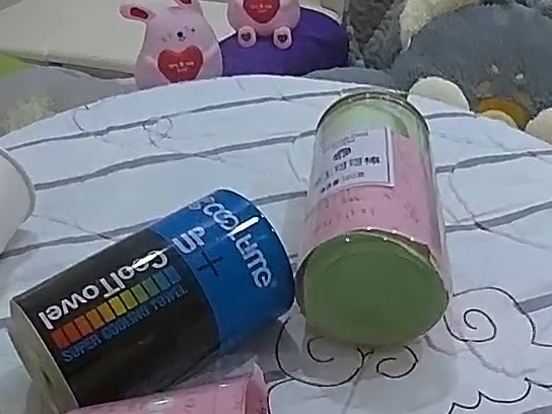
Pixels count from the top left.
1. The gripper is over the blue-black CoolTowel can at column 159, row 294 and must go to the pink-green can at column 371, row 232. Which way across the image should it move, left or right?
right
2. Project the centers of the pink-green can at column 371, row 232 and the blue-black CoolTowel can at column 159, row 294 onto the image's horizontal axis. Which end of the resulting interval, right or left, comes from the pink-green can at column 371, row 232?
right
